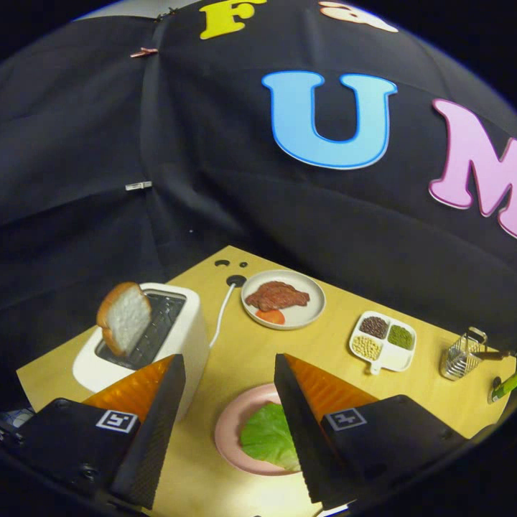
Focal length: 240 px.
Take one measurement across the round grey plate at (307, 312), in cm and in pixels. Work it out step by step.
Real size ≈ 20.2 cm
Edge pixels: (240, 299), (324, 299)
Size in pixels = 324 - 240 = 84 px
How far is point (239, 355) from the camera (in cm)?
42.2
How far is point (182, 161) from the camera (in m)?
0.74
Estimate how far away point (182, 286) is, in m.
0.61
